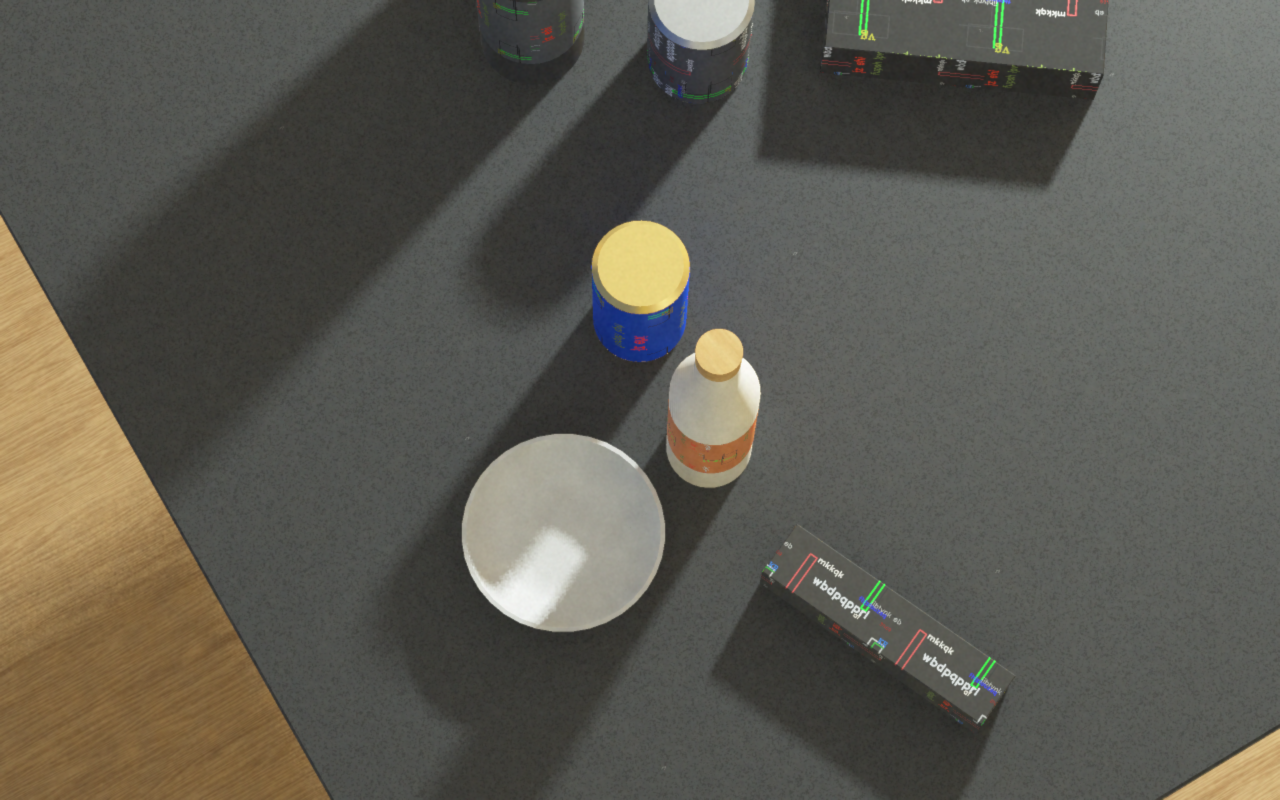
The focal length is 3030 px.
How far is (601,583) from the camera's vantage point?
210.0 centimetres

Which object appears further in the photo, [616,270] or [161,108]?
[161,108]

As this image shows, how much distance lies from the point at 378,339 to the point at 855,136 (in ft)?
1.229

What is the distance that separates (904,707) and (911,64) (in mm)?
461

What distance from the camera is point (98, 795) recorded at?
2.982 m

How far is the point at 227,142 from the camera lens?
2.191m

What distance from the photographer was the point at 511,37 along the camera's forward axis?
212.4 centimetres

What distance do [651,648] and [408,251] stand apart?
1.103 ft

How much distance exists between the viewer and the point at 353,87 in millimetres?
2204

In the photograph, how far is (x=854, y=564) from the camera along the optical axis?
6.799 feet

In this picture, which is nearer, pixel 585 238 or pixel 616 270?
pixel 616 270

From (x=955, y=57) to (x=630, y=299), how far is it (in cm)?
31.7

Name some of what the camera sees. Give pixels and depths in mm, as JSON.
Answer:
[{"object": "box", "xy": [886, 628], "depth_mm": 2060}, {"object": "bowl", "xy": [563, 532], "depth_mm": 2110}]

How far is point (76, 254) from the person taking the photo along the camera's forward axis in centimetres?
216.7

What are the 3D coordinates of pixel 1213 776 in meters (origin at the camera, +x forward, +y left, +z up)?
(2.994, -0.566, -0.371)

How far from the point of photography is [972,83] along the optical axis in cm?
219.8

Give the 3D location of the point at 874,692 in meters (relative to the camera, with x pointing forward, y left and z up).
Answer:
(2.085, -0.161, -0.201)
